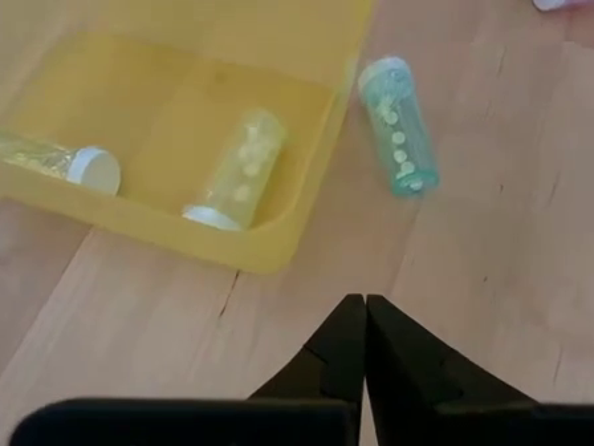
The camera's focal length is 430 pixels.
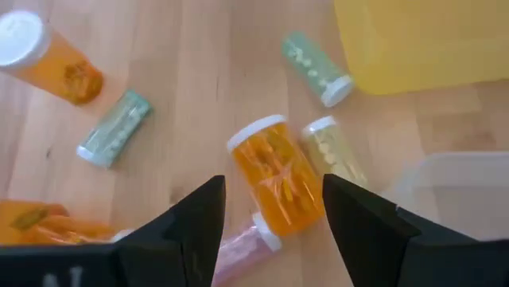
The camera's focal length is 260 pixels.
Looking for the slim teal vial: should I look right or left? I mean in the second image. Right.
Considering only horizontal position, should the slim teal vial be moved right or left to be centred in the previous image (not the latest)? Left.
